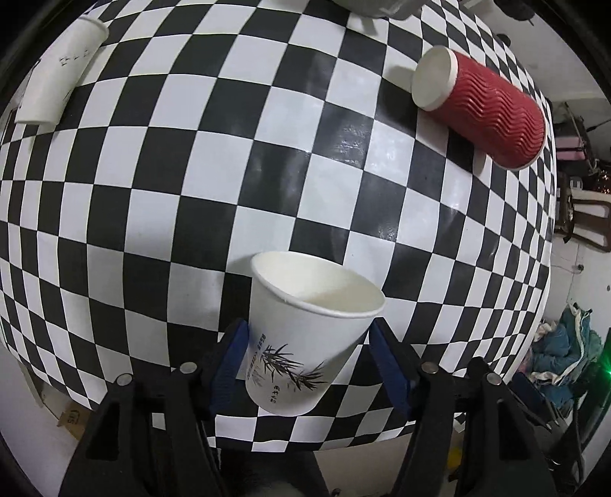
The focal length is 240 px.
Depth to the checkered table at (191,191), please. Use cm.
Around 12.0 cm.

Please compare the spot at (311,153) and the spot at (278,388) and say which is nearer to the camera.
The spot at (278,388).

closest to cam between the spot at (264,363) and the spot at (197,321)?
The spot at (264,363).

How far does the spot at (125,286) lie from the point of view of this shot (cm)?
Around 11.9 cm.

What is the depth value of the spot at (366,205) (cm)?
Around 14.6 cm.

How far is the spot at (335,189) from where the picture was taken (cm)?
Around 13.9 cm.

